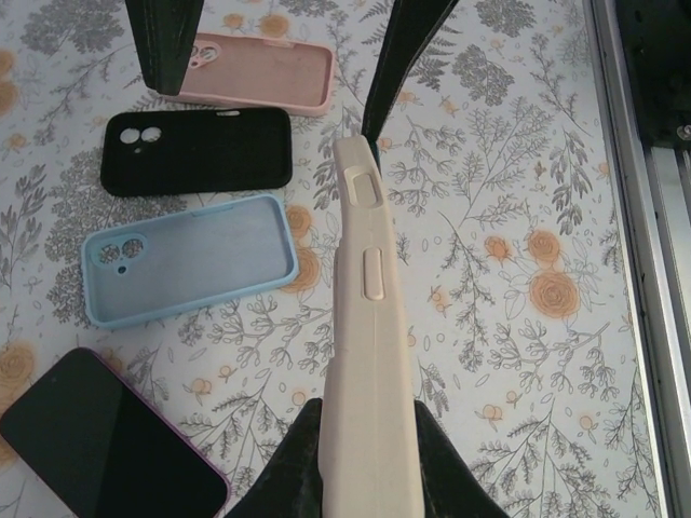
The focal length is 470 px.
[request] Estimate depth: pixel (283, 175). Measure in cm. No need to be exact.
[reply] 39 cm
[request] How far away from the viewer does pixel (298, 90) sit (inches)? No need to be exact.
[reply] 17 in
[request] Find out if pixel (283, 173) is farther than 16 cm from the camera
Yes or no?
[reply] yes
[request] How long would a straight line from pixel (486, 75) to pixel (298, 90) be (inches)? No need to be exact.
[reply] 7 in
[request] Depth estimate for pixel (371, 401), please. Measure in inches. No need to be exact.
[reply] 3 in
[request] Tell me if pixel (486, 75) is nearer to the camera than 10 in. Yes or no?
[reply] no
